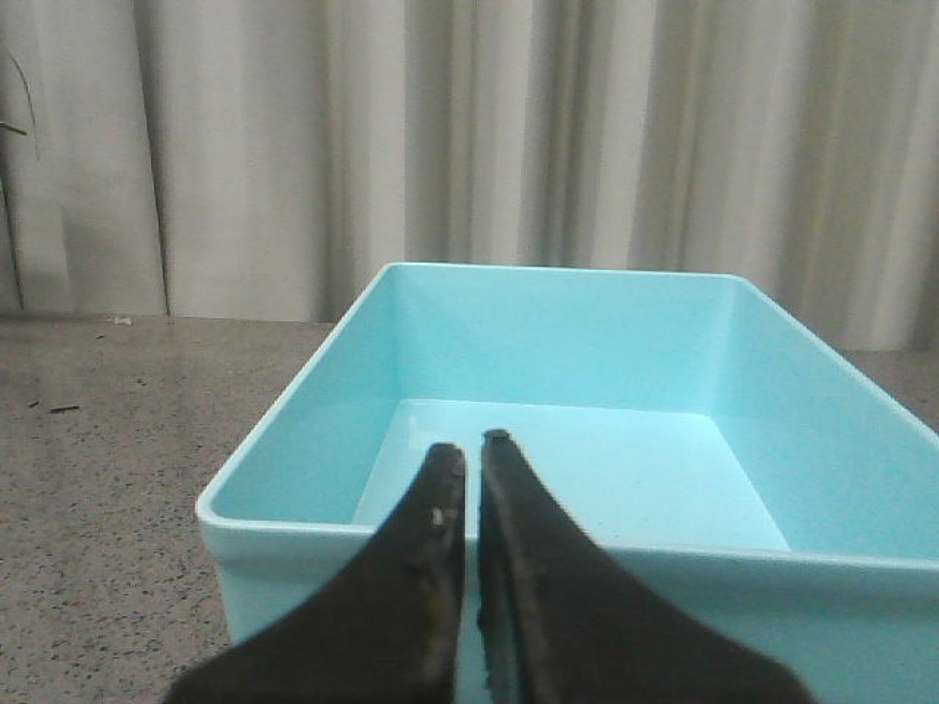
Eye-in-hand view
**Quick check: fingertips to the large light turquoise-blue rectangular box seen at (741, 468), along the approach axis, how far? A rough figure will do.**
26 cm

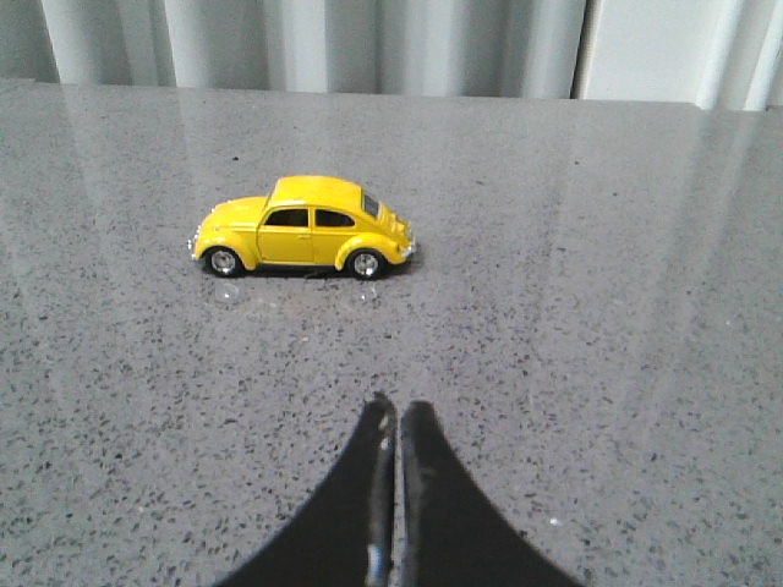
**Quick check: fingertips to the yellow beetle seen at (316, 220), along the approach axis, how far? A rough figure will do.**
18 cm

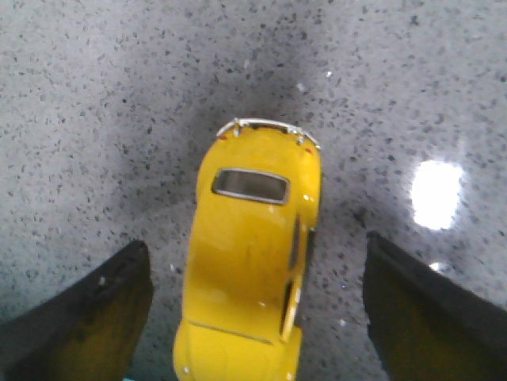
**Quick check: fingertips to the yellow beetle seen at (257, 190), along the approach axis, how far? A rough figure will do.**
2 cm

